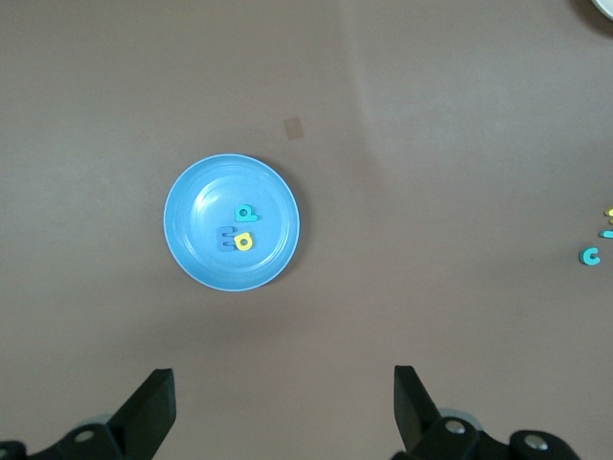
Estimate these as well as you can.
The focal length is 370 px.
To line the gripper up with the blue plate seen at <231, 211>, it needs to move 4.2 in to the left.
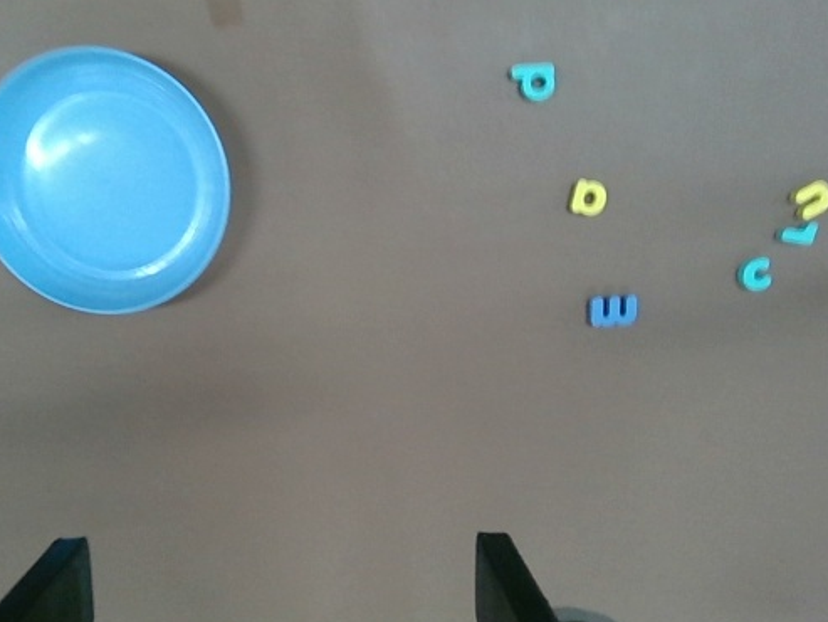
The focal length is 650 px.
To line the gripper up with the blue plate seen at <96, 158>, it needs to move 6.6 in to the left.
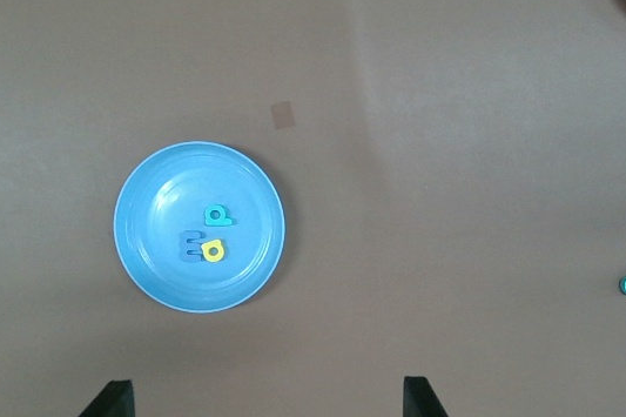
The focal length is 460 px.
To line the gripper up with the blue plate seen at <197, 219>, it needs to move 4.4 in to the left.
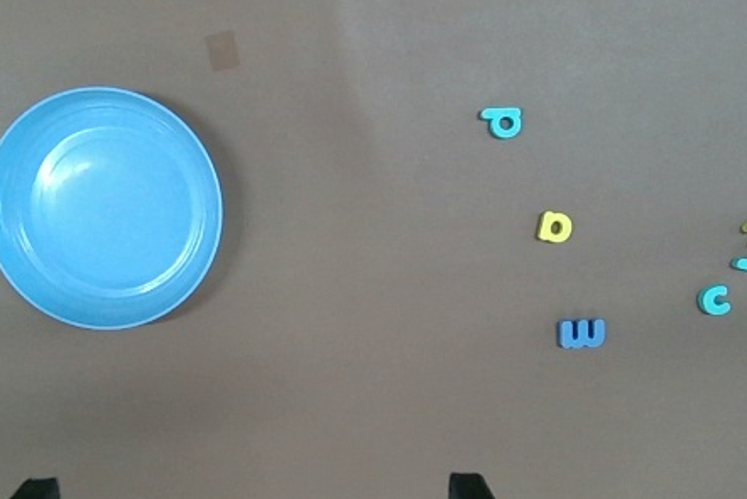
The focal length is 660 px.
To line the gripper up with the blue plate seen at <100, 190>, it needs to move 6.2 in to the left.
